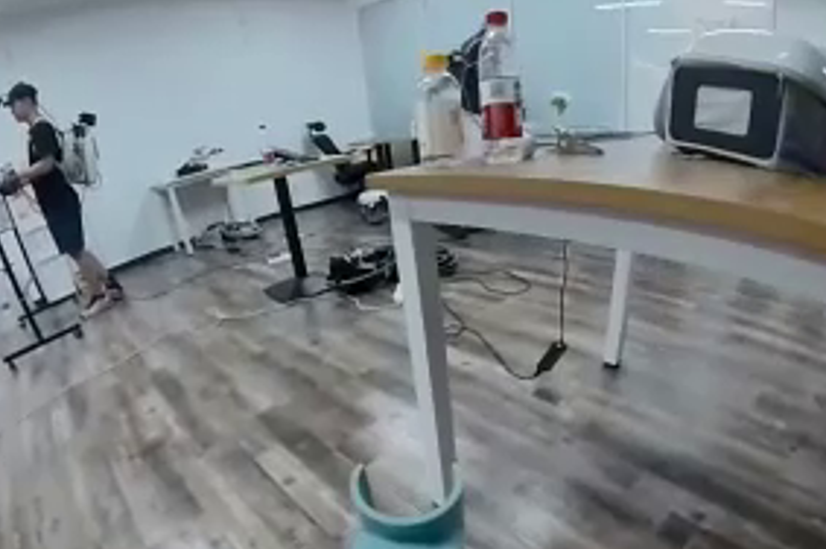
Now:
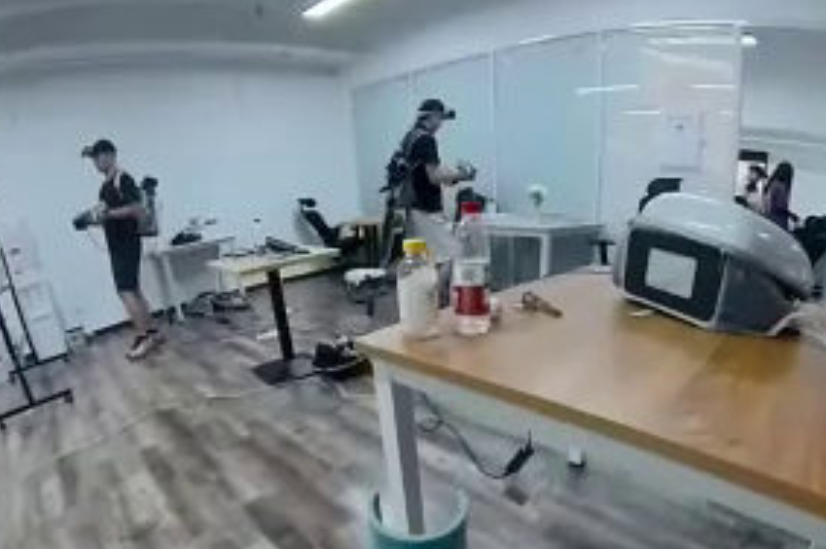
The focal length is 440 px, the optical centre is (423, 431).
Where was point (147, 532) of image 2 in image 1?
[156, 448]
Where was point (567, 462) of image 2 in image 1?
[602, 363]
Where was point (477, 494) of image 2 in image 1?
[505, 395]
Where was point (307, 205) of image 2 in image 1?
[316, 129]
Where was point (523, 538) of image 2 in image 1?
[558, 436]
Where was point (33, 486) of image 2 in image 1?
[42, 416]
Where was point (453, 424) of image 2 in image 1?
[477, 329]
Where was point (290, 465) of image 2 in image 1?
[305, 375]
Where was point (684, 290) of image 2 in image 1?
[739, 127]
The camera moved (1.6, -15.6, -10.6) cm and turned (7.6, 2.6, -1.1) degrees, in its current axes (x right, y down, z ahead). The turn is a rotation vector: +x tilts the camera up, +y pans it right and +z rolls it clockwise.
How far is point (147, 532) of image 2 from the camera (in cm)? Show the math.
Match in image 1: (156, 448)
Lens distortion: too large to triangulate
Estimated depth ~ 150.0 cm
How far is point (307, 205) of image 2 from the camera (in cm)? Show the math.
Match in image 1: (316, 129)
Lens distortion: too large to triangulate
Estimated depth ~ 512.1 cm
